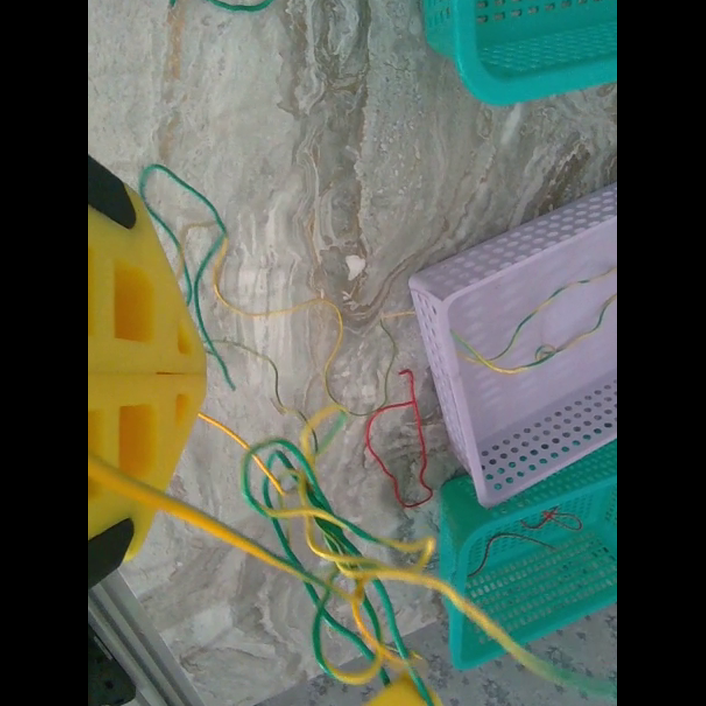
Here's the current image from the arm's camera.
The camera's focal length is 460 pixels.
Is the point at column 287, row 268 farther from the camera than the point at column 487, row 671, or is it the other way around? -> Comparing how far the point at column 287, row 268 and the point at column 487, row 671 are from the camera, the farther is the point at column 487, row 671.
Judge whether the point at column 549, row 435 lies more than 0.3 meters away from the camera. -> Yes.
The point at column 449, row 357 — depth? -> Along the camera's viewing axis, the point at column 449, row 357 is 0.367 meters out.
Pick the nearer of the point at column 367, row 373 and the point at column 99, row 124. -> Comparing the point at column 367, row 373 with the point at column 99, row 124, the nearer to the camera is the point at column 99, row 124.
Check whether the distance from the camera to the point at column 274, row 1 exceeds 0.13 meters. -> Yes.
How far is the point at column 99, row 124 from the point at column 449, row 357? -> A straight line from the point at column 99, row 124 to the point at column 449, row 357 would be 0.294 meters long.
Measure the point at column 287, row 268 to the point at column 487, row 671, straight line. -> Measured point to point, the point at column 287, row 268 and the point at column 487, row 671 are 0.693 meters apart.
